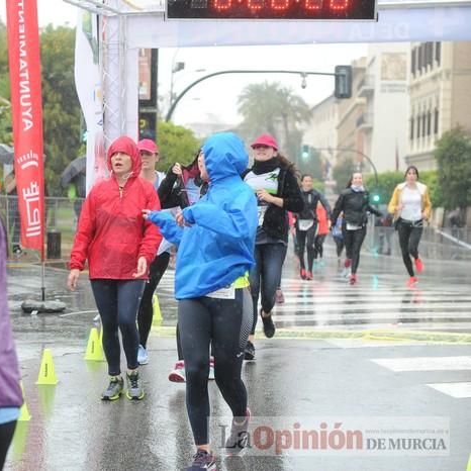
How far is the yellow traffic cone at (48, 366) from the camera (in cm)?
853.9
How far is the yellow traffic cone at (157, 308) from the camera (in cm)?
1294.5
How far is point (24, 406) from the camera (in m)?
7.250
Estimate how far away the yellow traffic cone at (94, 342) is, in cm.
988.3
